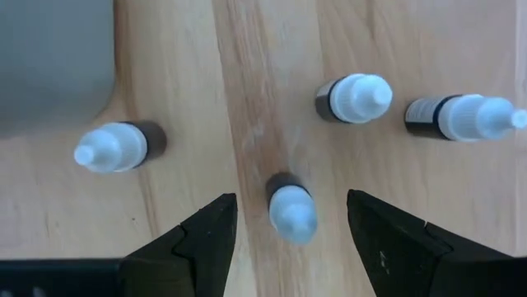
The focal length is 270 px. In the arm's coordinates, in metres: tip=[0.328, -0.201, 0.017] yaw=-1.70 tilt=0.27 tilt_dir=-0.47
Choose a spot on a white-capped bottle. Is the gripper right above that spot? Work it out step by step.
White-capped bottle: pixel (459, 118)
Spot straight below the gripper: (290, 198)
Error right in the picture ≈ 0.060 m
Error up in the picture ≈ 0.032 m
Picture right, in the arm's axes = (cos(yaw), sin(yaw)) = (cos(-1.70), sin(-1.70)) = (-0.129, -0.992)
Picture up, in the arm's axes = (-sin(yaw), cos(yaw)) = (0.992, -0.129)
Move = error right · picture right + error up · picture up = 0.060 · (-0.129, -0.992) + 0.032 · (0.992, -0.129) = (0.024, -0.064) m
Goal = tip + move = (0.328, -0.201) + (0.024, -0.064) = (0.352, -0.265) m
Length of the move = √(0.024² + (-0.064)²) = 0.068 m
Lined up (within 0.02 m)? 0.068 ≥ 0.02, so no
